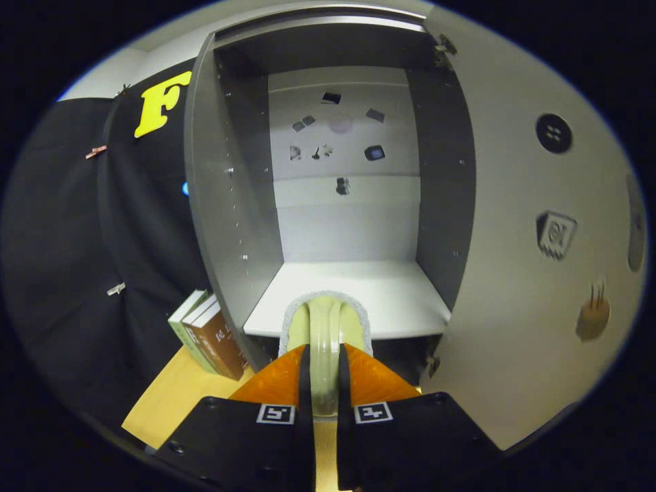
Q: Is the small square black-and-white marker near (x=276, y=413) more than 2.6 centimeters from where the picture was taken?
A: yes
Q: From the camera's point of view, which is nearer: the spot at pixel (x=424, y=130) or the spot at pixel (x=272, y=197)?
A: spot at pixel (x=424, y=130)
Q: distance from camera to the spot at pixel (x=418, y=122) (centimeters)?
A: 43.0
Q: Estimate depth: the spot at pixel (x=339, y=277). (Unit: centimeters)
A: 49.8
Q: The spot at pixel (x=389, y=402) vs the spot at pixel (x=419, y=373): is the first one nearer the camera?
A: yes
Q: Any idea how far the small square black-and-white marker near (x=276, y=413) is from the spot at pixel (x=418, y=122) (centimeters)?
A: 60.4
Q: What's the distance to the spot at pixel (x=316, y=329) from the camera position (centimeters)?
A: 14.3
